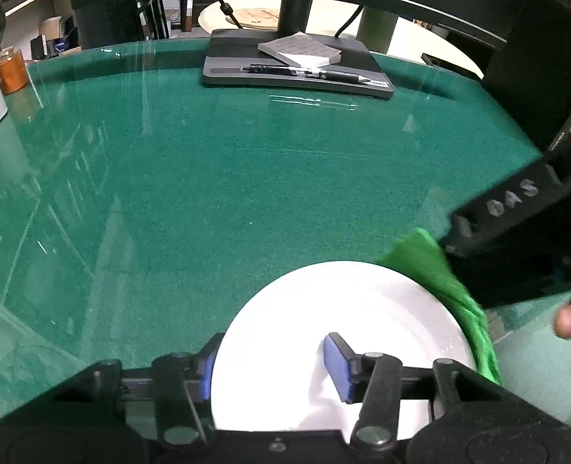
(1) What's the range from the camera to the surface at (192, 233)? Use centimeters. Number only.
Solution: 21.8
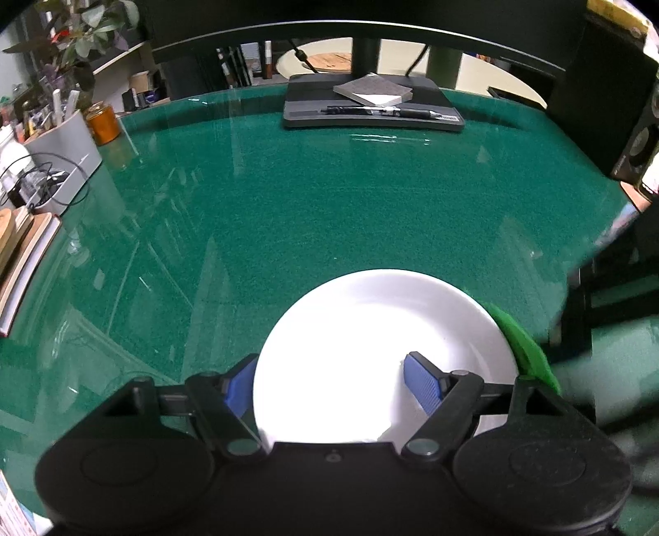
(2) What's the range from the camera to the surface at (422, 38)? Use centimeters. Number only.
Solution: 26.1
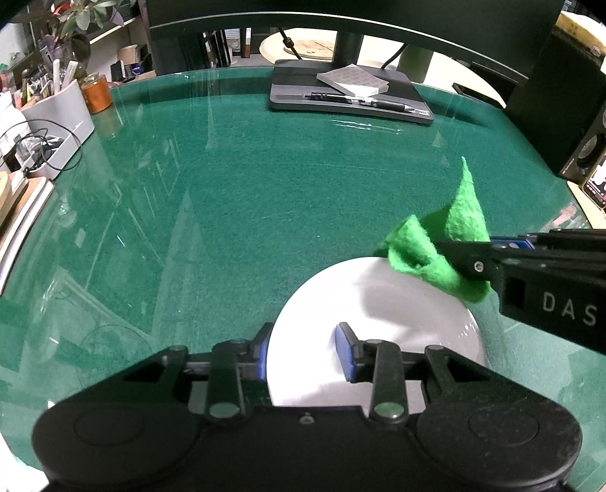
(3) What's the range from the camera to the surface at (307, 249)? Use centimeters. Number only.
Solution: 22.0
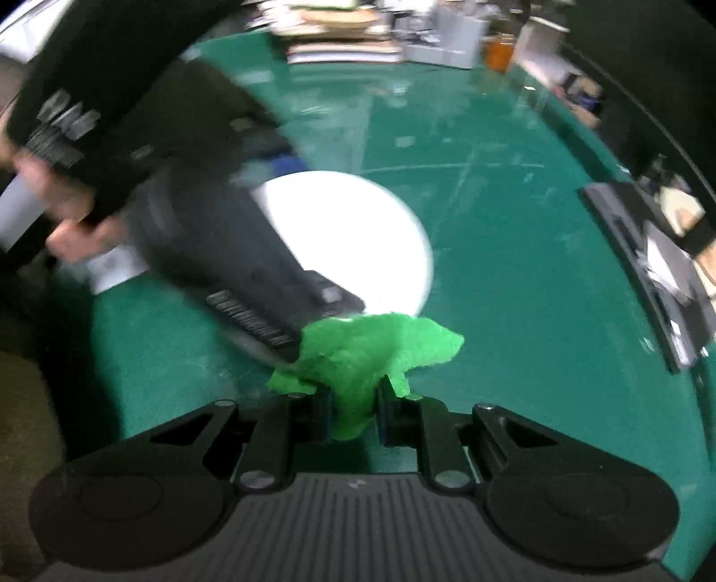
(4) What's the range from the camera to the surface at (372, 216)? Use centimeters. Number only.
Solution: 19.1
